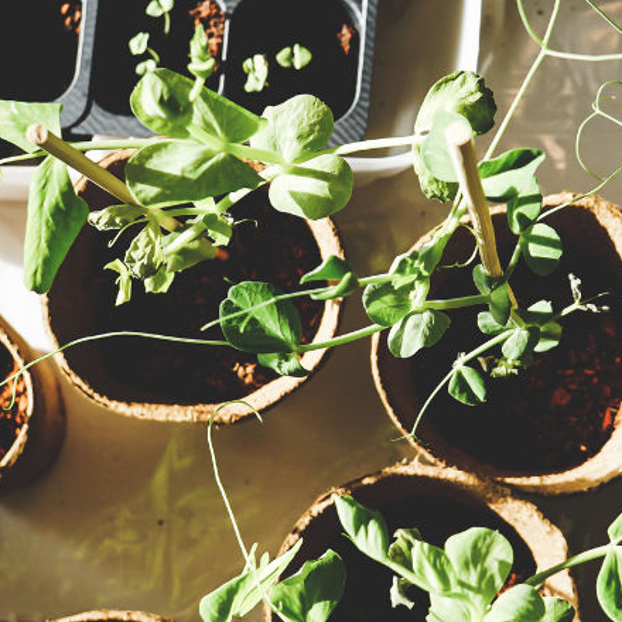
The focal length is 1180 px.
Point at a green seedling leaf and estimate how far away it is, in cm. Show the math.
Pixel: (51, 224)
Endpoints: (40, 291), (60, 161)
Size in pixels = √((60 − 40)² + (291 − 161)²) = 132 px
Real size ≈ 2.9 cm
Distance from the camera = focal length × real size ÷ size in pixels = 1180 × 2.9 ÷ 132 = 25.9 cm
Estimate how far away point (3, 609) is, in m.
0.38
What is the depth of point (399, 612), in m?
0.35
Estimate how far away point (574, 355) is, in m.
0.35
